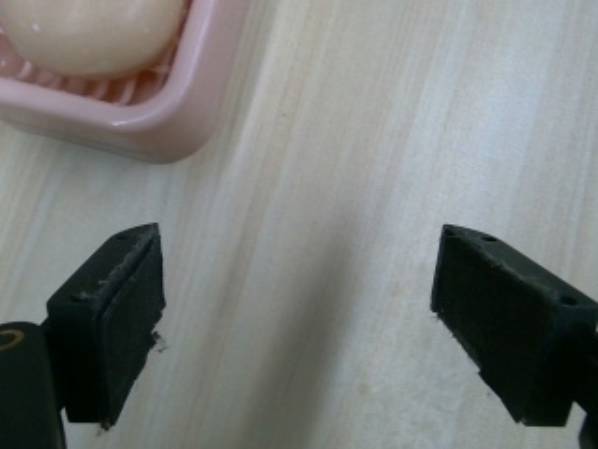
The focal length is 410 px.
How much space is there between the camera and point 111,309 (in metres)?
0.067

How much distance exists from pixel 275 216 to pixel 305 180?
0.016 meters

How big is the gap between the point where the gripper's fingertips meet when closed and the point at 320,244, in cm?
2.9

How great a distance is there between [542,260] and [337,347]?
7.7 centimetres

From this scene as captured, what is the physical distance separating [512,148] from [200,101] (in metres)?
0.109

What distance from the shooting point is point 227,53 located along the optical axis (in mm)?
135

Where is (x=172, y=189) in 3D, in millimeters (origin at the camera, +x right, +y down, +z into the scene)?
(-45, -12, 140)

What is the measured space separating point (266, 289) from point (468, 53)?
0.111 metres

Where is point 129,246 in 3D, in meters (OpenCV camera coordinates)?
(-0.035, 0.004, 0.080)

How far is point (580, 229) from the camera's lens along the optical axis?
0.148 m

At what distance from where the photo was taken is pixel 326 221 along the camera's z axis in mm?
143

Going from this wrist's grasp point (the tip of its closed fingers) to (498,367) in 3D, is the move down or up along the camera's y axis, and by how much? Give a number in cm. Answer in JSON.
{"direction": "down", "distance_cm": 2.0}

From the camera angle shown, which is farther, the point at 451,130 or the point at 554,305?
the point at 451,130

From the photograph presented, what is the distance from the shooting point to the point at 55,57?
10.6 centimetres

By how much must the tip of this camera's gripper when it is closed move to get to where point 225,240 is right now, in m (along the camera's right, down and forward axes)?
(-0.025, -0.002, 0.026)

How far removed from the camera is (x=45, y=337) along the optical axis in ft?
0.205

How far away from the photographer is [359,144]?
0.146 metres

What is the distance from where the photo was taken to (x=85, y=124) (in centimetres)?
11.2

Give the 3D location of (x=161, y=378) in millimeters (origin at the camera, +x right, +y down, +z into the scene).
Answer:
(-47, 53, 135)

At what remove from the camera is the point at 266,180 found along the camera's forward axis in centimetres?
14.3

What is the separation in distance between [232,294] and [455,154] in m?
0.092

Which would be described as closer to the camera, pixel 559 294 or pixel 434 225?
pixel 559 294

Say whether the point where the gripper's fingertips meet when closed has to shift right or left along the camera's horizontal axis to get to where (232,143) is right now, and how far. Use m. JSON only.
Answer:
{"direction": "left", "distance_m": 0.023}

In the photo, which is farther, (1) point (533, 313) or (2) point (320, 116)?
(2) point (320, 116)

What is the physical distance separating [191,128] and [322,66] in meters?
0.054
